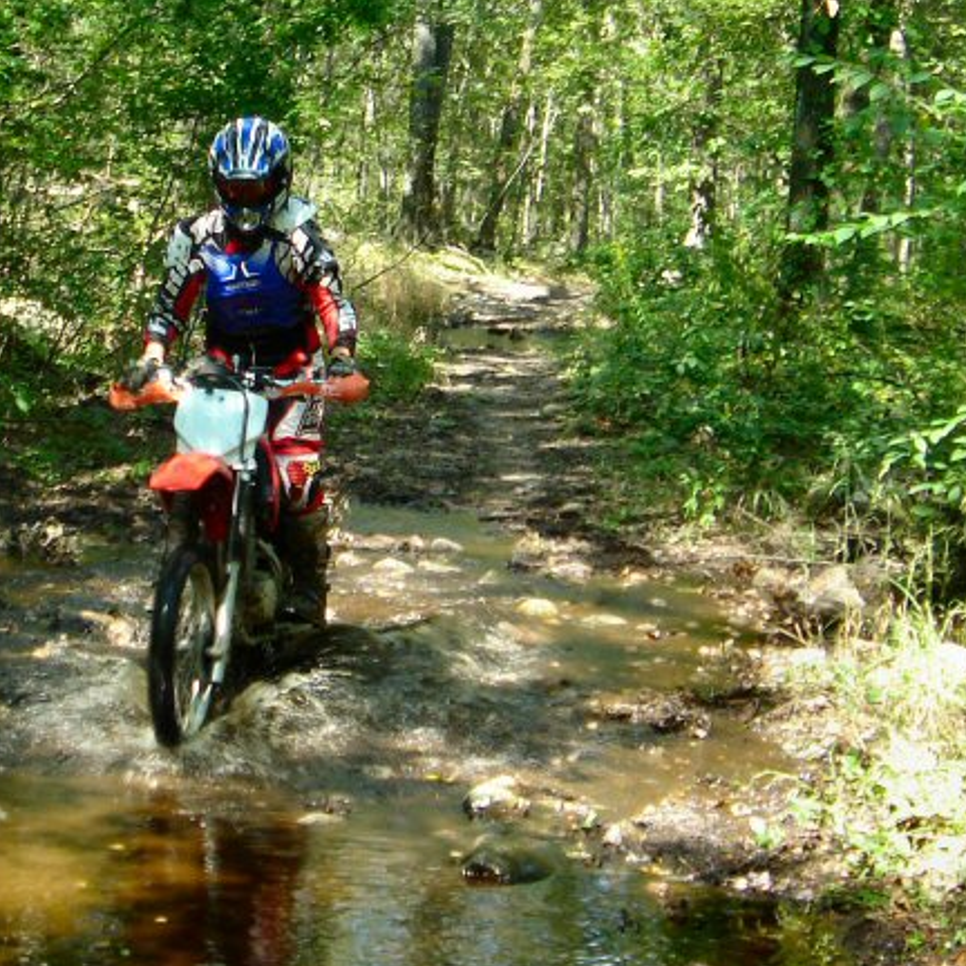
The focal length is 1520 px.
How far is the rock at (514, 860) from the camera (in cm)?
523.8
